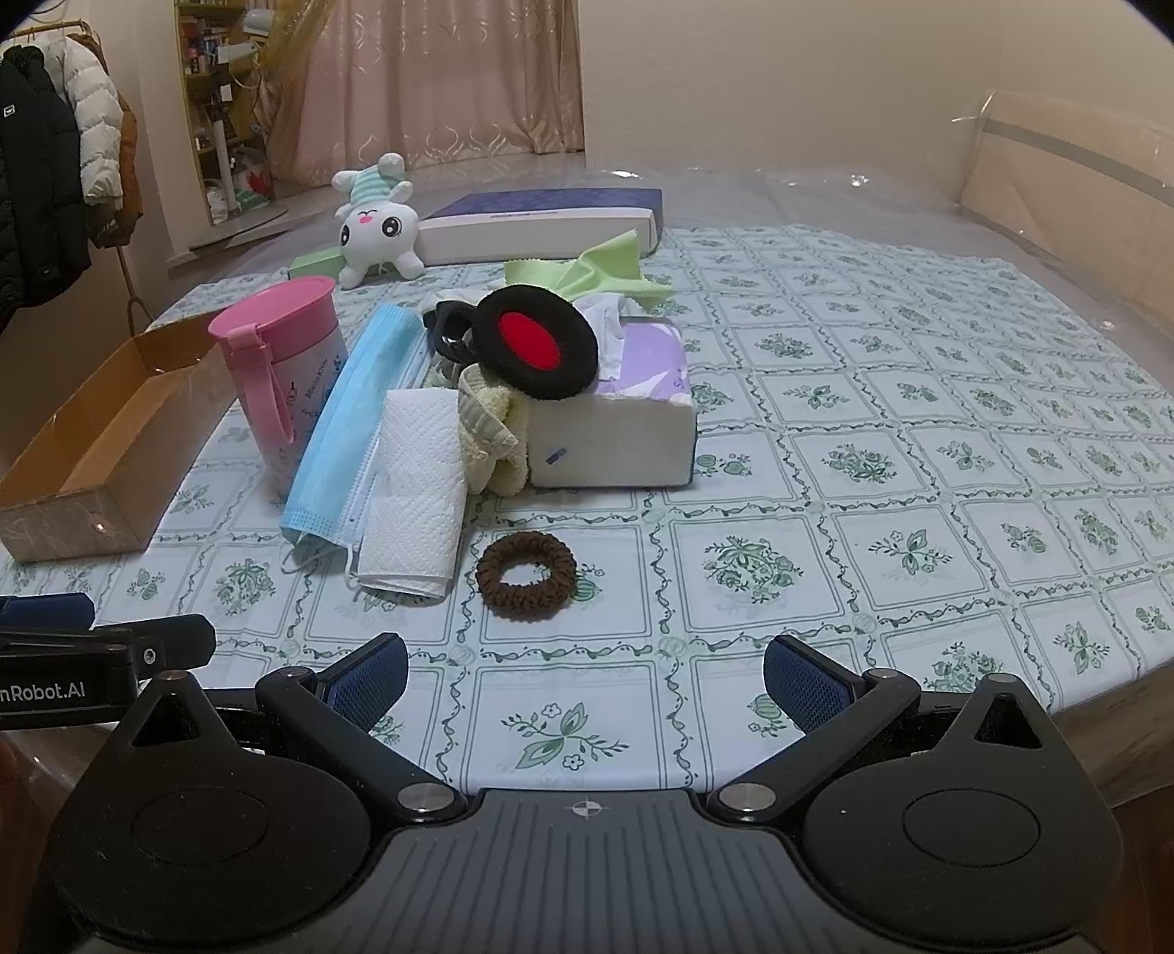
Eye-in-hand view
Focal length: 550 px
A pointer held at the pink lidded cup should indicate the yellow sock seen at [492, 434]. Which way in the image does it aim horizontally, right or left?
Right

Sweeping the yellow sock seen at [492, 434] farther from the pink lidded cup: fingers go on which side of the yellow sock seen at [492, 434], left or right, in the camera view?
Left

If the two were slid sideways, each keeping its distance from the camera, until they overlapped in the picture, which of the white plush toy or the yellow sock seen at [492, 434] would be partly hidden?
The white plush toy

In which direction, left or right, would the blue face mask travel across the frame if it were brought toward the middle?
Right

